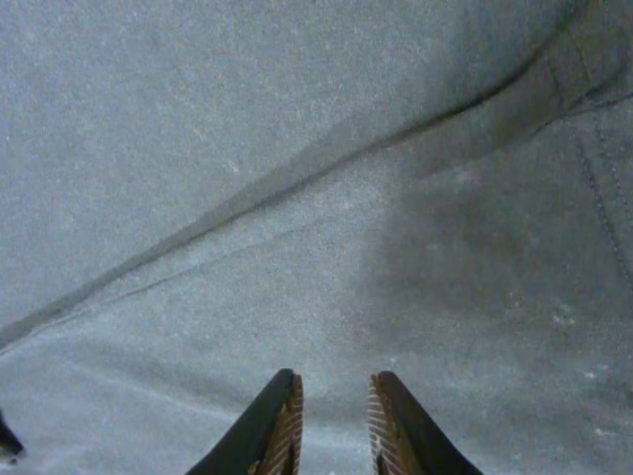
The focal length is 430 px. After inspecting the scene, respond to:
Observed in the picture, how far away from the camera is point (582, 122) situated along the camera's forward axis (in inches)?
4.76

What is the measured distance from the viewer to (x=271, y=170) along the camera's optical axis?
0.162 metres

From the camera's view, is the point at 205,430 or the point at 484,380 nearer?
the point at 484,380

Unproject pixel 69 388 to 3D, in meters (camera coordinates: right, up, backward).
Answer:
(-0.156, -0.095, -0.274)

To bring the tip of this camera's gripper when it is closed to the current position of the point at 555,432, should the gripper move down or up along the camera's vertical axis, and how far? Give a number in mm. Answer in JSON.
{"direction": "down", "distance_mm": 43}

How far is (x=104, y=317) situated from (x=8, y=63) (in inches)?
4.94

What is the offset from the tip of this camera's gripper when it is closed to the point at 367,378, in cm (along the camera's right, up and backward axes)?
(1.9, -2.7, -9.3)

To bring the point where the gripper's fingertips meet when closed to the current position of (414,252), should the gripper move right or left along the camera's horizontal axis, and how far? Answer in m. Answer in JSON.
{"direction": "right", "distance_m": 0.032}

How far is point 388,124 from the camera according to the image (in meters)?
0.141

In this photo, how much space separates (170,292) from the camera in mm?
206

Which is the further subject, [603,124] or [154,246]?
[154,246]

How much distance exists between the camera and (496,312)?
154 millimetres

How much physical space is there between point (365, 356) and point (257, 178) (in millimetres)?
88

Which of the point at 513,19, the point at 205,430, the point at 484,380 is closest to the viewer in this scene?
the point at 513,19

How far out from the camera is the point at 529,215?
0.136 m

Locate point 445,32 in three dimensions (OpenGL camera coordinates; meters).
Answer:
(0.038, 0.060, -0.124)

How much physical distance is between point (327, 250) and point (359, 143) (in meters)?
0.044

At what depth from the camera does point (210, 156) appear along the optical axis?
16.9 centimetres

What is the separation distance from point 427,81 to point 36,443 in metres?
0.370

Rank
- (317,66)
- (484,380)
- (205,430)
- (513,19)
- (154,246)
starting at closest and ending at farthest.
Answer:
(513,19), (317,66), (484,380), (154,246), (205,430)

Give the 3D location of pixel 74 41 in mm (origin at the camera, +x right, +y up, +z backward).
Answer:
(-94, 76, -169)

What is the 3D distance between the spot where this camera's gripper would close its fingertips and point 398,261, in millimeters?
75

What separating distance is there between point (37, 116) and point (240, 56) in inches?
4.18

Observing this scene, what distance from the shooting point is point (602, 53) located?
113mm

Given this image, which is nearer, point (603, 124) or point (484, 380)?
point (603, 124)

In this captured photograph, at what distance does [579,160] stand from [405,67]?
2.36 inches

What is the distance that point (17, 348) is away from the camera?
0.271 meters
